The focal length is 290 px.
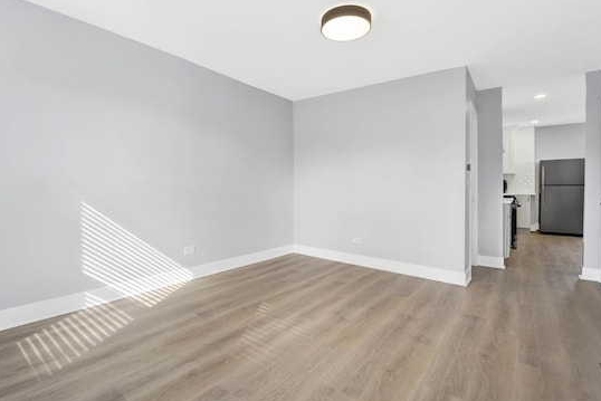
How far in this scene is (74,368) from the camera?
1.79 meters

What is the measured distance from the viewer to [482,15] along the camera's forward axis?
7.96ft

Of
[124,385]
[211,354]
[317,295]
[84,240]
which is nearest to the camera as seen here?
[124,385]

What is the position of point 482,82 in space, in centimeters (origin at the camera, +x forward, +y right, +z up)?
(401, 246, 162)

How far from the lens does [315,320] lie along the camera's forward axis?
2.55 metres

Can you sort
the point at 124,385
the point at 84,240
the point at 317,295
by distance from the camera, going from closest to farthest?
1. the point at 124,385
2. the point at 84,240
3. the point at 317,295

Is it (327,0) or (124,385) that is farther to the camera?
(327,0)

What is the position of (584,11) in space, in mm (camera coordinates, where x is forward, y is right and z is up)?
(2420, 2297, 1539)

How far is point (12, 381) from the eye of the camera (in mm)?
1640

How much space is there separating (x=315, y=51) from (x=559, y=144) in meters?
7.61

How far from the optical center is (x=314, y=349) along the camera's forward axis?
2.10m

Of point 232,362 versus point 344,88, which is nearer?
point 232,362

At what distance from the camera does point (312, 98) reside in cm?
477

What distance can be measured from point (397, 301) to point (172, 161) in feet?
9.43

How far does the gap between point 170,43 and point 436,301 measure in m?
3.82

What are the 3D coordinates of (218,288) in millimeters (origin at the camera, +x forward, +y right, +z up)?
(3241, -943, -995)

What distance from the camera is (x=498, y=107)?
14.1 feet

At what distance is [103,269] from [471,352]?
3.18 meters

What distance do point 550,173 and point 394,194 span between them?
5686 millimetres

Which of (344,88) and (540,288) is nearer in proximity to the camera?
(540,288)

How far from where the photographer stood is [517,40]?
2865mm

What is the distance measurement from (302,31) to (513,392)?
10.1 feet

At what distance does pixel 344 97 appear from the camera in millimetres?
4424
